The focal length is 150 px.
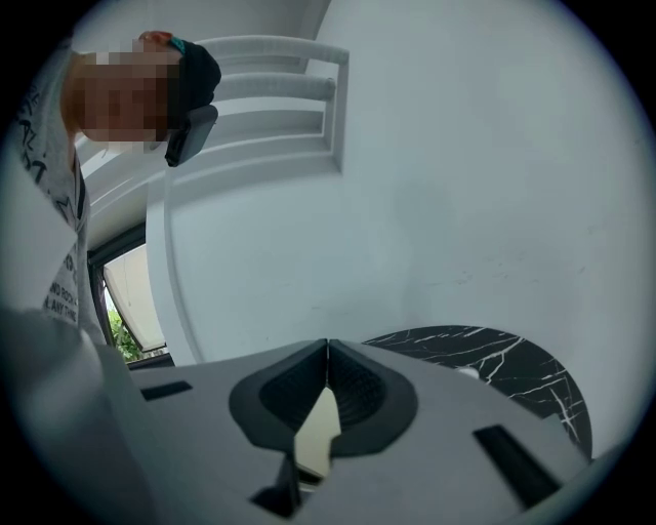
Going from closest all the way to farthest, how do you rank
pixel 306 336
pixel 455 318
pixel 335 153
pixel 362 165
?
pixel 455 318 → pixel 306 336 → pixel 362 165 → pixel 335 153

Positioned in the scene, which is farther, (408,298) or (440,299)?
(408,298)

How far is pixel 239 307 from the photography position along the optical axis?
1.812ft

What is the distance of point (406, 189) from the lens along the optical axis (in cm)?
51.4

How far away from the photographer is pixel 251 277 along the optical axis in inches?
23.28

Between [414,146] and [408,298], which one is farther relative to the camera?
[408,298]

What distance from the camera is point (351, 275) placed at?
73.4 cm

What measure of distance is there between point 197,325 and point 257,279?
1.048 ft

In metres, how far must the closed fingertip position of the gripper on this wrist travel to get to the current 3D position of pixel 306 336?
0.583

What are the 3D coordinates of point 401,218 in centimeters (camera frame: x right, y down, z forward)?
(29.1, -16.9, 58.3)

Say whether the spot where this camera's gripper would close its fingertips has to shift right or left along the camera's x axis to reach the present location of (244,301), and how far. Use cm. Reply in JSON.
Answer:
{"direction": "left", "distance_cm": 33.4}

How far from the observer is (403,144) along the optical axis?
0.446 metres

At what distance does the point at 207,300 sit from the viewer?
513 mm

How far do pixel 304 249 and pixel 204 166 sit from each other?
0.702 meters

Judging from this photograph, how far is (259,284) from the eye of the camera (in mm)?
597

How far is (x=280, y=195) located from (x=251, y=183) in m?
0.160

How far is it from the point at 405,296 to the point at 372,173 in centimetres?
59.2

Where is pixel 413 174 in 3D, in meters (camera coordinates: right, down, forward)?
(0.297, -0.303, 0.465)

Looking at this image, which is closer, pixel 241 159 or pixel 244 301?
pixel 244 301

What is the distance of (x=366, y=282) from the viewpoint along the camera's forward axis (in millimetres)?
752

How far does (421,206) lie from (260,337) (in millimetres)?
788

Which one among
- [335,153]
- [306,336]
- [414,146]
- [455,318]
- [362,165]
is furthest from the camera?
[335,153]

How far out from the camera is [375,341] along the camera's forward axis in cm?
61.4

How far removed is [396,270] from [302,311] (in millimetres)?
463

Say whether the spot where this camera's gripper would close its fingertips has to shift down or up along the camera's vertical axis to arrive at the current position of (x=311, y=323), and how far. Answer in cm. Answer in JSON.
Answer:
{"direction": "down", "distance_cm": 21.7}

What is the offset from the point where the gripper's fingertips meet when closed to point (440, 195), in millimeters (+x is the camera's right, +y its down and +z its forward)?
(358, -260, 300)

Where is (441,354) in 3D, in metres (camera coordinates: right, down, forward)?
(0.342, 0.287, 0.369)
